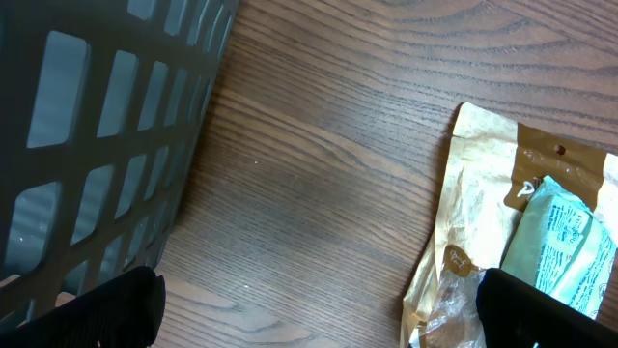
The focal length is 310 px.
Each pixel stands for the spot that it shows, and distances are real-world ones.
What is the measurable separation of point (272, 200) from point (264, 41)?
118 millimetres

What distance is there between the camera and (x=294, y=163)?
0.787 feet

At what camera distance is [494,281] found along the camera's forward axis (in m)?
0.086

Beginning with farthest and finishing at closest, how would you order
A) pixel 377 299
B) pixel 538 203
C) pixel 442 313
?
pixel 377 299 → pixel 442 313 → pixel 538 203

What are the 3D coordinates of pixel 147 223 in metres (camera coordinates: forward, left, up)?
(0.158, 0.083, -0.025)

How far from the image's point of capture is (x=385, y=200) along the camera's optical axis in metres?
0.241

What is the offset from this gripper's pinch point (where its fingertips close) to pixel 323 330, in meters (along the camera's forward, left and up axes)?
(0.171, -0.012, -0.098)

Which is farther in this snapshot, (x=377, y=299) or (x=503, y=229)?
(x=377, y=299)

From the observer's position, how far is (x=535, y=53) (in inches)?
8.52

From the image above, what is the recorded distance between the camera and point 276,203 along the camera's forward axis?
24.7 cm

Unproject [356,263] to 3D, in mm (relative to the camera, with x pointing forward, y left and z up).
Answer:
(253, -37, -71)

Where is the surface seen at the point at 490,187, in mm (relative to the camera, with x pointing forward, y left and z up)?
(208, -120, -8)

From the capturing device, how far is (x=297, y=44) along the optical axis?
224 mm

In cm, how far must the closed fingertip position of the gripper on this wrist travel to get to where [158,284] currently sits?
4.5

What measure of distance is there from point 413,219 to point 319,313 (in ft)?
0.365

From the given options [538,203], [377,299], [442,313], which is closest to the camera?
[538,203]

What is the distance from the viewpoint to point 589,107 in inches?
8.71

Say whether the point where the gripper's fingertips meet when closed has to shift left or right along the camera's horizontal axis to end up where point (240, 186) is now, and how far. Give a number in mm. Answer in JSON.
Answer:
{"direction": "left", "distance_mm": 53}

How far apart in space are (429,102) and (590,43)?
4.48 inches

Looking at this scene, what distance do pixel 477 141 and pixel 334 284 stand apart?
6.05 inches

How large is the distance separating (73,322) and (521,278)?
229 mm

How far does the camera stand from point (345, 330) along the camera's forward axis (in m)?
0.265

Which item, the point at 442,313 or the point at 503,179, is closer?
the point at 503,179

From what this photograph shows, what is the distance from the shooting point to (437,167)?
0.770 feet

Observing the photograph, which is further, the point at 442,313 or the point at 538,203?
the point at 442,313

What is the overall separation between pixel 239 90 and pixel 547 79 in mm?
220

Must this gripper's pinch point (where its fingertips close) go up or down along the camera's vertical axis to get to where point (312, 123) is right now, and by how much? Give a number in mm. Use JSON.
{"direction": "up", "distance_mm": 72}
